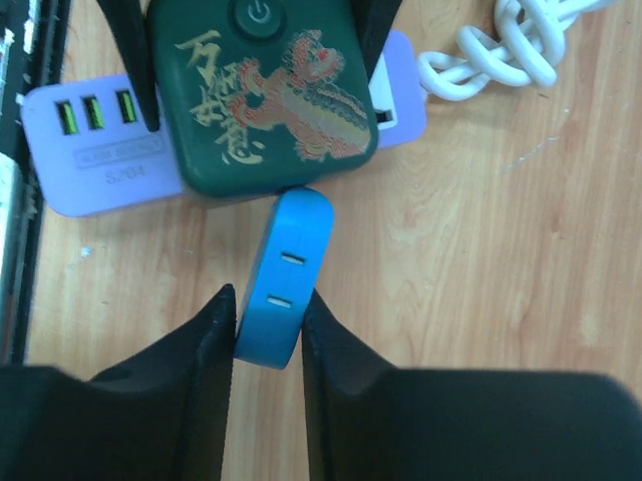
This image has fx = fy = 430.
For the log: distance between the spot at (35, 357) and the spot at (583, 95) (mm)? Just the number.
311
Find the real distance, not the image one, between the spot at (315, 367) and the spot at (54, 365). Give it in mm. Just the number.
154
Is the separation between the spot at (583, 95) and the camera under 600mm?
Yes.
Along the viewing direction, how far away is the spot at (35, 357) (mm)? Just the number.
178
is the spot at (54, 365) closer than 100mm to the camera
No.
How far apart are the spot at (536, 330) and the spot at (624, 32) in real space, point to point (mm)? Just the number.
177
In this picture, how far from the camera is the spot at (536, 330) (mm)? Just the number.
252
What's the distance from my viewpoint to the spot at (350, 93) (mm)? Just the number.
117
